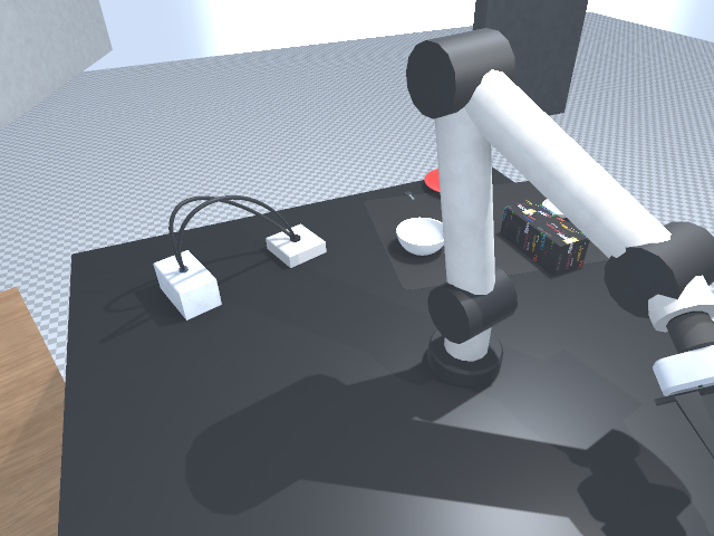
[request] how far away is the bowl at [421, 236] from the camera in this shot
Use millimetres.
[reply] 1202 millimeters
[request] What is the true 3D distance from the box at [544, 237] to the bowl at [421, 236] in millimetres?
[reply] 267 millimeters
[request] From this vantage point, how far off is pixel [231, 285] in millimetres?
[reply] 1085 millimeters
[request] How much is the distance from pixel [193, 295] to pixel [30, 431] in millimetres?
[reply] 378 millimeters
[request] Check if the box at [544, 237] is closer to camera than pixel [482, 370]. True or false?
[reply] false
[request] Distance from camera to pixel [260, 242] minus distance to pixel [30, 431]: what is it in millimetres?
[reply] 251 millimeters
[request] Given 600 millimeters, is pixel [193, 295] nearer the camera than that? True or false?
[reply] false
